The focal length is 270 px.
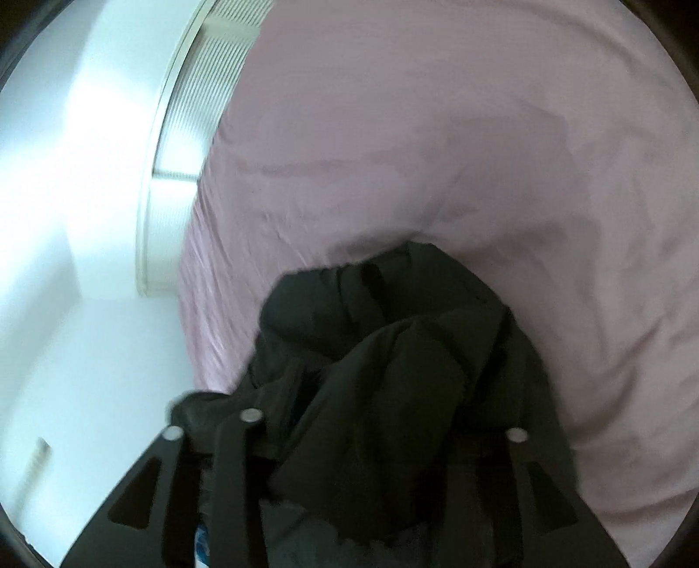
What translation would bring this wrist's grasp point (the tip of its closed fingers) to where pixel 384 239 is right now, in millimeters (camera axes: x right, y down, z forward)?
(26, -73, 43)

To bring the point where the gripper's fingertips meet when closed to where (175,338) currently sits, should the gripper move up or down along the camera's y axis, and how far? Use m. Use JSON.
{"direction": "down", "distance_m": 0.243}

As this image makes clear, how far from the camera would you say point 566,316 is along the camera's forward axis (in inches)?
3.41

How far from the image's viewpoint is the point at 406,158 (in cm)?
15.4

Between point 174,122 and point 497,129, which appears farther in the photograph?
point 174,122

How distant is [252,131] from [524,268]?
483mm

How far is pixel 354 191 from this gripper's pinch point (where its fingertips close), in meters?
0.134

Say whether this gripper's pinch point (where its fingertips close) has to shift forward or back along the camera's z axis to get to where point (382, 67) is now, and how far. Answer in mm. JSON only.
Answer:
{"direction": "forward", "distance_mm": 27}

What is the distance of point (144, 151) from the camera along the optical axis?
31.84 inches

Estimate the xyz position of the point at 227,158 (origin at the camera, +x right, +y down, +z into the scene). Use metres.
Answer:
(-0.272, -0.320, 0.520)

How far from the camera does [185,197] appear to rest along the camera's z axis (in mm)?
1108

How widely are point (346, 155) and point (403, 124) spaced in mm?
63

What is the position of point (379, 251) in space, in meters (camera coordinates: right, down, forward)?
(0.024, -0.030, 0.176)

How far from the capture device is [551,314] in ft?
0.303

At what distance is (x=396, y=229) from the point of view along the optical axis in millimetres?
164

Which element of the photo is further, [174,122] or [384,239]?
[174,122]

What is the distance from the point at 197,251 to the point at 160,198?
0.599m

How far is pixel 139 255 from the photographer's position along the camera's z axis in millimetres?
1192

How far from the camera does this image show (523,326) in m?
0.104

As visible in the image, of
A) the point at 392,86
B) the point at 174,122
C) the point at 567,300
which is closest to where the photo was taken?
the point at 567,300

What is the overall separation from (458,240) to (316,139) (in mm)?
190

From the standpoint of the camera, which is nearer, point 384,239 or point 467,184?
point 467,184

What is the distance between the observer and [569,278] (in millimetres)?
85

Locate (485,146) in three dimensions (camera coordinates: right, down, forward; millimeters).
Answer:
(75, -79, 110)

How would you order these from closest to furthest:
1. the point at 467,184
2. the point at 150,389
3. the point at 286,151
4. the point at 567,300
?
the point at 567,300, the point at 467,184, the point at 286,151, the point at 150,389

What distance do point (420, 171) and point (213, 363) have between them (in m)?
0.685

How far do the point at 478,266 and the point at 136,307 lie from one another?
1906mm
